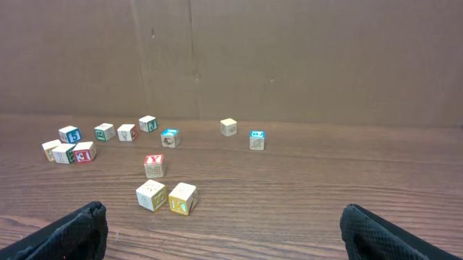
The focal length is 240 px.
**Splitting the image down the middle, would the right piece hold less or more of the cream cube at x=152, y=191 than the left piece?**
less

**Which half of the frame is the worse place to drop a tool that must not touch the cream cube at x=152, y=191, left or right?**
left

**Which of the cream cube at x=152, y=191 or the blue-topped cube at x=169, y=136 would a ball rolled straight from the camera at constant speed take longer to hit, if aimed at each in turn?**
the blue-topped cube

